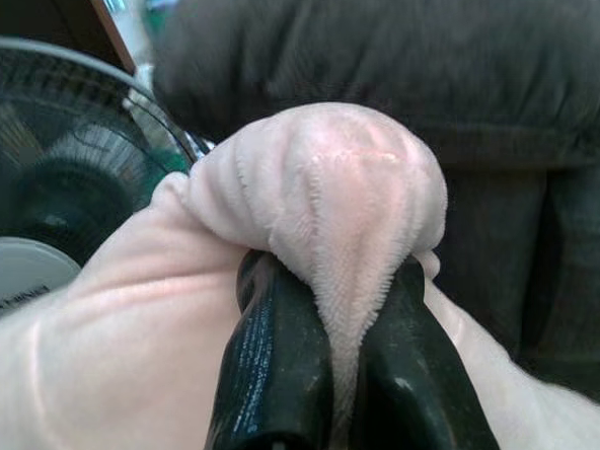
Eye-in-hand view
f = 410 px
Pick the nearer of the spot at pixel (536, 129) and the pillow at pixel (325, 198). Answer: the pillow at pixel (325, 198)
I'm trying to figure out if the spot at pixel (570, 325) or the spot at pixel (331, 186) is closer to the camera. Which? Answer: the spot at pixel (331, 186)
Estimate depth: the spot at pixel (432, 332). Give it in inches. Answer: 2.3 inches
